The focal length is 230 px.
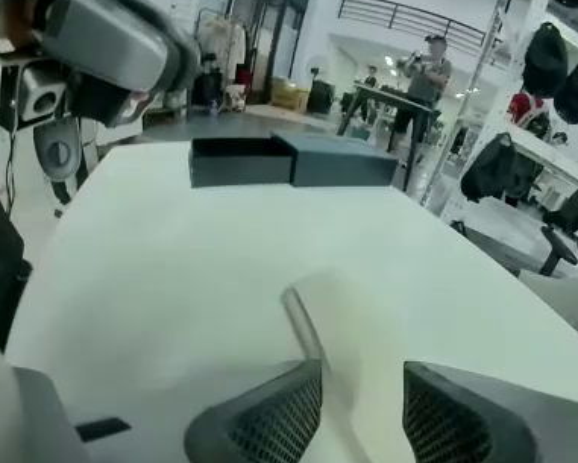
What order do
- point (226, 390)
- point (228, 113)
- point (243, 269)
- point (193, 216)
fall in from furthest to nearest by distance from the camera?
point (228, 113), point (193, 216), point (243, 269), point (226, 390)

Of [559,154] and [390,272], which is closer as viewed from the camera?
[390,272]

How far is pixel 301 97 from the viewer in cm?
520.8

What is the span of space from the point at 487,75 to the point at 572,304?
248.08 inches

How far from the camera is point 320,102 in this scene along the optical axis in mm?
5790

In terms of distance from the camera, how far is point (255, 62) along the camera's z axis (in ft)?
15.141

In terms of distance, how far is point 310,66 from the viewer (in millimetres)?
5475

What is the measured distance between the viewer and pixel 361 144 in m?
0.498

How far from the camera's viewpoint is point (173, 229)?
0.922 ft

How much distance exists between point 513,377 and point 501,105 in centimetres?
82.2

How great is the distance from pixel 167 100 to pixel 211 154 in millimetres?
3213

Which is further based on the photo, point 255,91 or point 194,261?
point 255,91

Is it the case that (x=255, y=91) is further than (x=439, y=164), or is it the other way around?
(x=255, y=91)

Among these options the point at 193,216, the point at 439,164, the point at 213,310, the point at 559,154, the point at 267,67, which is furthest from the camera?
the point at 267,67

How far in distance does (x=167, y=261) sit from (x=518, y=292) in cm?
46.1

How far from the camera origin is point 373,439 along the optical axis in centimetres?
10.9

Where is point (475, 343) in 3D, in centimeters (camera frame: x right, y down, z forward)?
(18.1, 11.4, 16.3)

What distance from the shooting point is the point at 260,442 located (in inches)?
2.44

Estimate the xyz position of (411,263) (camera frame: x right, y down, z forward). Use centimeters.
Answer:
(15.8, 4.1, 26.8)

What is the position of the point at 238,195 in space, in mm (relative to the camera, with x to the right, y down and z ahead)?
(-78, -56, 368)

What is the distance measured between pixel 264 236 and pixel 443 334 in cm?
23.0

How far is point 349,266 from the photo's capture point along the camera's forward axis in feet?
0.837

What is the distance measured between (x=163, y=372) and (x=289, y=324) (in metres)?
0.103
